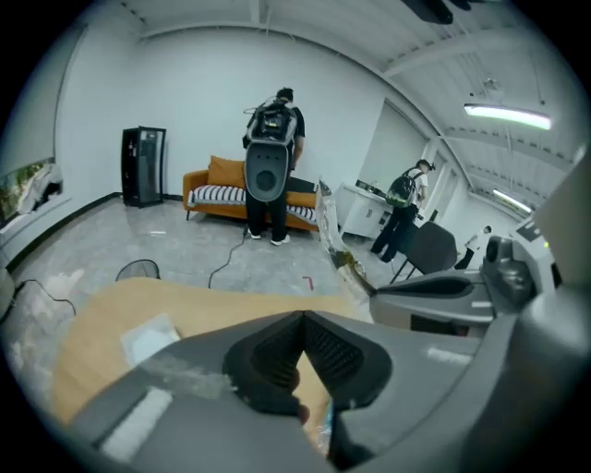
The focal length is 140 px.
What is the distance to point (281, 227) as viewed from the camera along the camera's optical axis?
139.3 centimetres

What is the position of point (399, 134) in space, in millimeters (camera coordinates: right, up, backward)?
(1801, 1969, -1846)

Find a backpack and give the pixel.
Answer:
[270,165]

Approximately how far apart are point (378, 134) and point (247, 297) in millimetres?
2820

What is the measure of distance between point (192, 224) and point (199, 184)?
0.462 meters

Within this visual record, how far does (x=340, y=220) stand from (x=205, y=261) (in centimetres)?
179.2

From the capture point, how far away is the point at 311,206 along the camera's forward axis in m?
1.581

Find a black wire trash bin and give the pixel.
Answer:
(139, 271)

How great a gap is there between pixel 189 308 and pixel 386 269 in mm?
2046

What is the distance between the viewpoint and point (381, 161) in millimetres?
2079

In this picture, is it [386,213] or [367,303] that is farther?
[386,213]

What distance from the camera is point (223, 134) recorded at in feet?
4.614

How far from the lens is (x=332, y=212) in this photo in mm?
166

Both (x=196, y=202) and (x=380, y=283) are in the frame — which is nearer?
(x=196, y=202)

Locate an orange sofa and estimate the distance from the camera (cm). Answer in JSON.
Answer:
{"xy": [211, 186], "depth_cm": 142.6}

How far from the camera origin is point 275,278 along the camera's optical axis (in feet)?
3.451

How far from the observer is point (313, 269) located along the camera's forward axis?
1.292 metres

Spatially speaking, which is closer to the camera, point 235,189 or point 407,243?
point 235,189

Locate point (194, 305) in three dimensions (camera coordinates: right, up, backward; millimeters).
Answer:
(-266, -159, -283)

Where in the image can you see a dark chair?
(433, 252)

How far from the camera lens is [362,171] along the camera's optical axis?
6.964 feet
